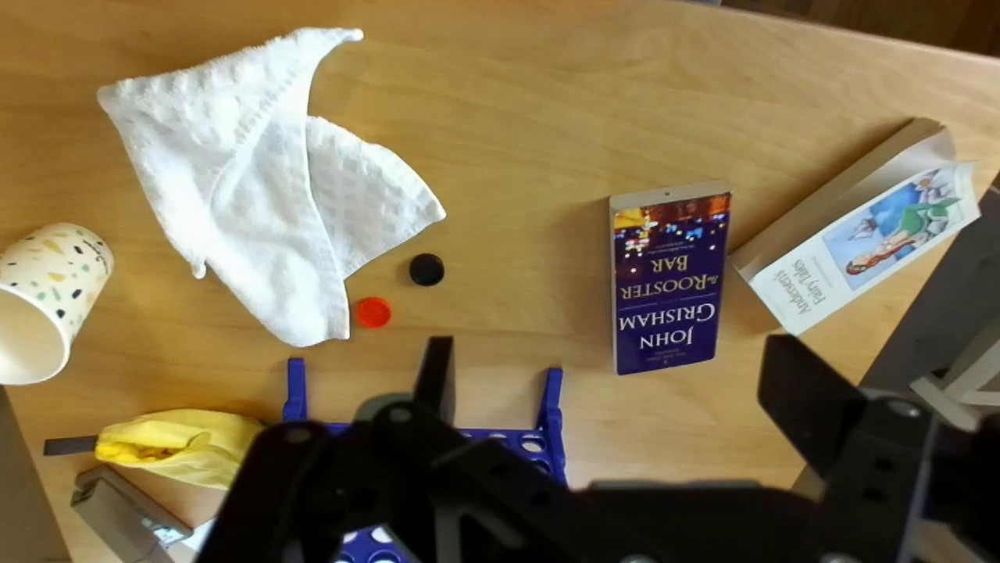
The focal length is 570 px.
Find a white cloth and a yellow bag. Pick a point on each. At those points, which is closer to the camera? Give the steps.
White cloth: at (242, 172), depth ≈ 44.0 cm
Yellow bag: at (184, 446), depth ≈ 55.9 cm
Compare the depths: 44.0 < 55.9
Answer: white cloth
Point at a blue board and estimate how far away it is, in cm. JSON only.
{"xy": [553, 417], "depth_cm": 59.8}
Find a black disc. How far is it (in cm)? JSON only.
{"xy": [426, 268], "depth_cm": 51.9}
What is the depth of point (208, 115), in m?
0.37
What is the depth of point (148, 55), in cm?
40.5
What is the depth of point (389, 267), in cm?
52.1
